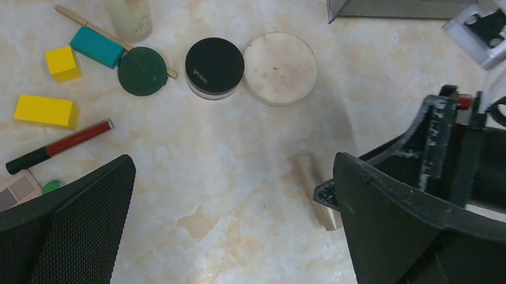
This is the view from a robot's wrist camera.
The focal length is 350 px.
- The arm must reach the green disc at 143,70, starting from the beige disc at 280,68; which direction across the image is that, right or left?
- left
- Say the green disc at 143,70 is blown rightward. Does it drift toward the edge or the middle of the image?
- the middle
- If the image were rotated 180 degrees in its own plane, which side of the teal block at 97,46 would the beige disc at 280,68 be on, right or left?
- left
